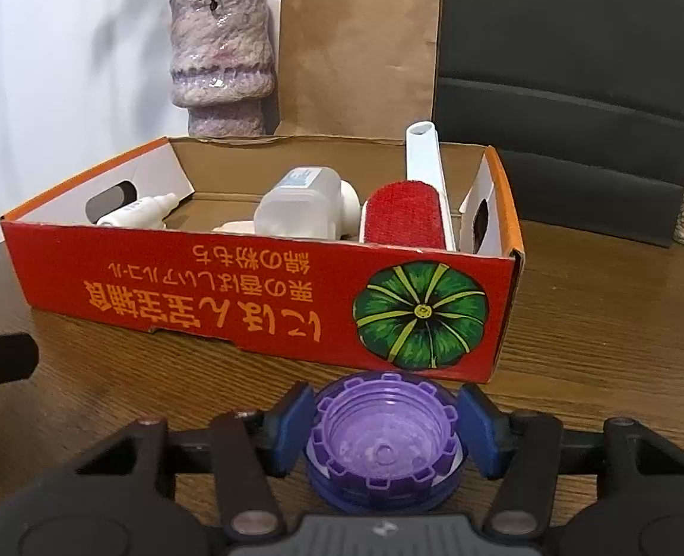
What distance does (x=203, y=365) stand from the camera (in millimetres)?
223

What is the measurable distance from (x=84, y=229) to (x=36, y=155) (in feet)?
3.05

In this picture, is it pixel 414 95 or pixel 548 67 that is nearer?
pixel 548 67

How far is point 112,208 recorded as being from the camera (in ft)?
1.14

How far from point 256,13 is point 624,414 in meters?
0.53

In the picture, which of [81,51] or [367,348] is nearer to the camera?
[367,348]

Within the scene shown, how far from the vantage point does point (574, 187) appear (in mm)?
365

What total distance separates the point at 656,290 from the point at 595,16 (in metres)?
0.25

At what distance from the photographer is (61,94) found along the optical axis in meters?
0.74

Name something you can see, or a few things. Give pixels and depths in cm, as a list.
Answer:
- purple cap [383,444]: 13.9 cm
- small dropper bottle [139,212]: 31.7 cm
- lint brush [406,212]: 25.9 cm
- red cardboard box [266,299]: 20.7 cm
- desk [652,335]: 22.9 cm
- white bottle [300,208]: 24.0 cm

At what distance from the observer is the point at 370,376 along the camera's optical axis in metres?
0.17

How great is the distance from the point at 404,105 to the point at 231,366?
1.090 ft

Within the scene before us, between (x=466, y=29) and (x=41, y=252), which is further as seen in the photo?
(x=466, y=29)

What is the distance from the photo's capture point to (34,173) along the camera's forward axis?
89.2 centimetres

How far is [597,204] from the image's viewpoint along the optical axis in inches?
14.25

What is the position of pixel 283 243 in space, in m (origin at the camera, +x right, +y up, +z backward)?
(-0.025, 0.015, -0.188)

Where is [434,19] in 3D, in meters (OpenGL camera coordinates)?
(0.091, 0.271, -0.398)

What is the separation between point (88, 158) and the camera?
0.79 m
